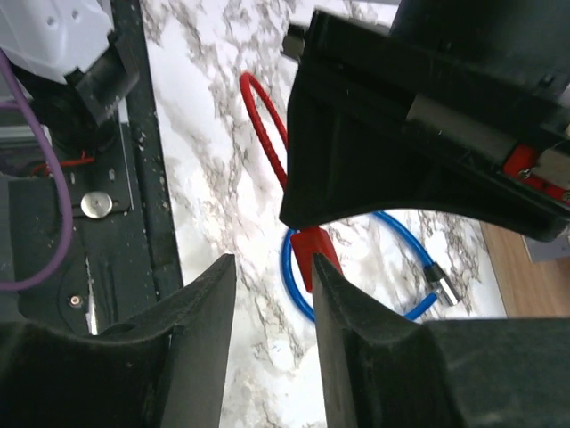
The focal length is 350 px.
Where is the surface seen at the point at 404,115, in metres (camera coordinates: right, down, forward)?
(0.035, -0.030, 0.104)

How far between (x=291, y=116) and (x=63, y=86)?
0.218m

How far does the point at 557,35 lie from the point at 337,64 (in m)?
0.058

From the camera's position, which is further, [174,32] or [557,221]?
[174,32]

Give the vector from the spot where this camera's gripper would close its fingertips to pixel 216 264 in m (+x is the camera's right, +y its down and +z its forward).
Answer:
(-0.020, -0.002, -0.021)

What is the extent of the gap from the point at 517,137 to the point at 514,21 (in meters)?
0.029

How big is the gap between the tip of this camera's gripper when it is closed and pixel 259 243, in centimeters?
27.8

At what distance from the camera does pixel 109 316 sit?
35.1 centimetres

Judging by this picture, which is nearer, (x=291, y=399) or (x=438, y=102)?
(x=438, y=102)

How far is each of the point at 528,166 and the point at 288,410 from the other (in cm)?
37.7

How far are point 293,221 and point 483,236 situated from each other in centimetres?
48.0

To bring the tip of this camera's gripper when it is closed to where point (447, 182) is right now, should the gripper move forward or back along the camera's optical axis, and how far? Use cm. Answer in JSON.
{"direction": "back", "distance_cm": 3.9}

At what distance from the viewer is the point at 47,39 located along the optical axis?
23.3cm

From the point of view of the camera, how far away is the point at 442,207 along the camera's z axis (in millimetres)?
111

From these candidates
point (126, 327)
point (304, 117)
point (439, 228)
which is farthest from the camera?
point (439, 228)

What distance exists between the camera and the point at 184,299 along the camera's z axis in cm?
9.6

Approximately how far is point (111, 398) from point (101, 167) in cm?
39.0

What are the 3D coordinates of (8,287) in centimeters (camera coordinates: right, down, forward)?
(-24.6, 6.3, 30.4)

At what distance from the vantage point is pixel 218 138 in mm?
448

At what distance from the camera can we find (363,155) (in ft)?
0.449

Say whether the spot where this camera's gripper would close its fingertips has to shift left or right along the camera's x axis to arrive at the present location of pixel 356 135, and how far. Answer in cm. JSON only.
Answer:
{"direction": "right", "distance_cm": 3.3}

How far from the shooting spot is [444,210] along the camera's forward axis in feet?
0.368

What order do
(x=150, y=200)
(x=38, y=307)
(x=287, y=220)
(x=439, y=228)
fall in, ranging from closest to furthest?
(x=287, y=220) < (x=38, y=307) < (x=150, y=200) < (x=439, y=228)

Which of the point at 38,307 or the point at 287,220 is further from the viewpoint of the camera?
the point at 38,307

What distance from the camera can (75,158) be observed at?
37.9cm

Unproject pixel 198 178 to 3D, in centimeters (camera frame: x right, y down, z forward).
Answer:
(-10.8, -4.5, 42.3)

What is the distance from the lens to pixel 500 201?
0.100 metres
